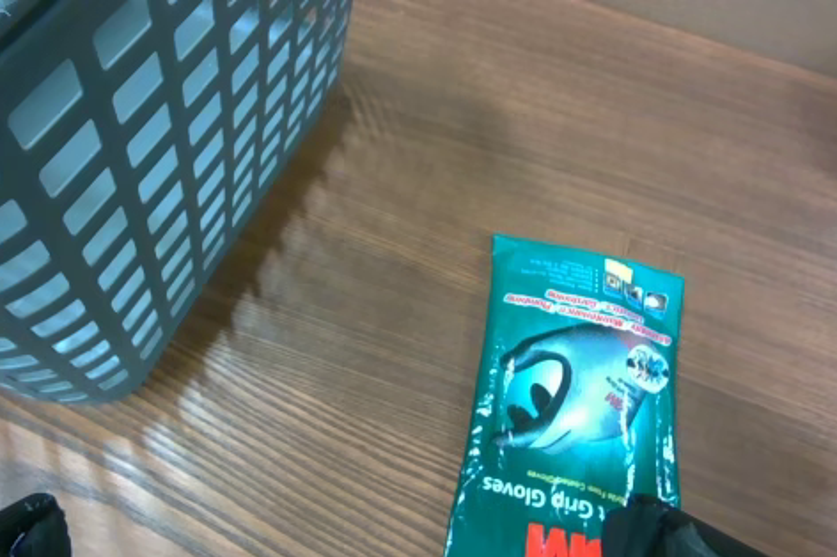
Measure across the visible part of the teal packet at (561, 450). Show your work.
Actual span: about 12.9 cm
Opposite edges: (468, 436), (677, 469)
Span in the image = sqrt((677 - 468)^2 + (469 - 436)^2) = 212 px
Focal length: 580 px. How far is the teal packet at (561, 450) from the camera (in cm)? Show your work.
Distance = focal length * actual span / span in the image = 580 * 12.9 / 212 = 35.3 cm
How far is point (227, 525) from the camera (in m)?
0.336
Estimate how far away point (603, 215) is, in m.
0.457
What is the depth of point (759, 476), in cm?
36.9
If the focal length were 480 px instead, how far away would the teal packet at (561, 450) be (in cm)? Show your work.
Distance = focal length * actual span / span in the image = 480 * 12.9 / 212 = 29.2 cm
